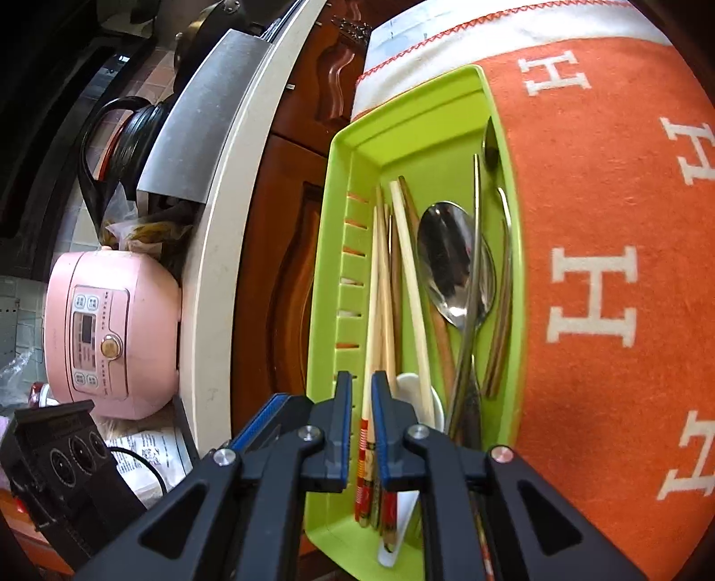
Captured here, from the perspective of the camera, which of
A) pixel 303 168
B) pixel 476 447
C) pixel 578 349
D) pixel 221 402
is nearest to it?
pixel 578 349

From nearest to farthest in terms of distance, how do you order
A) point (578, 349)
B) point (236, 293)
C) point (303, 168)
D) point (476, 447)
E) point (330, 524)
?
point (578, 349) → point (476, 447) → point (330, 524) → point (236, 293) → point (303, 168)

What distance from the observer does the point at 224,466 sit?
2.39 inches

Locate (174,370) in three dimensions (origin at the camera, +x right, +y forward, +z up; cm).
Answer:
(-23.9, 29.1, -8.1)

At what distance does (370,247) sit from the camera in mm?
184

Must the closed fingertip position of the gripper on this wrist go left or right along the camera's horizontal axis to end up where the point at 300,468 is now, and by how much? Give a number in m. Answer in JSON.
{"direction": "left", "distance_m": 0.017}

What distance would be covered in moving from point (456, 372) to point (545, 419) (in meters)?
0.05

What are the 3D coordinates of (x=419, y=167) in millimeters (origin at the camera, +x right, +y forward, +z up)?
(42, 165, 96)

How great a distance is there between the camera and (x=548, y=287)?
0.11 meters

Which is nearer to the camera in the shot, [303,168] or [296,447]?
[296,447]

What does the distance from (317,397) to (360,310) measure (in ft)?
0.20

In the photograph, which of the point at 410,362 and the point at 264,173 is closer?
the point at 410,362

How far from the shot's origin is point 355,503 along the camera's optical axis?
6.62 inches

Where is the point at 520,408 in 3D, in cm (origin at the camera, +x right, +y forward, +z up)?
(7.5, 10.5, -4.7)

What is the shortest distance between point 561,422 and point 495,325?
2.31 inches

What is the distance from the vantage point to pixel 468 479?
64 millimetres

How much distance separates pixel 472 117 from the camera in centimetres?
12.3

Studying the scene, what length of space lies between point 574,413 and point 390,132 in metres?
0.19

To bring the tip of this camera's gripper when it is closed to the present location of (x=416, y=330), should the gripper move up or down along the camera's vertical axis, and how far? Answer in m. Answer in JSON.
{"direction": "up", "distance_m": 0.024}

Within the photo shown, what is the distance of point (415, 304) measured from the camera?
150mm

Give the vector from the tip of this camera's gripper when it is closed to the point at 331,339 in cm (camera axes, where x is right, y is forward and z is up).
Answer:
(-1.8, 3.5, 1.8)

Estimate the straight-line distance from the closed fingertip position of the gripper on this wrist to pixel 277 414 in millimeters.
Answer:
43

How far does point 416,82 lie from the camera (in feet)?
0.57

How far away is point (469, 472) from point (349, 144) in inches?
7.94

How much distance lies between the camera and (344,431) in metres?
0.08

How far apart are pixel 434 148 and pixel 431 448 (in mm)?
175

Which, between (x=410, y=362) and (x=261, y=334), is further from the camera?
(x=261, y=334)
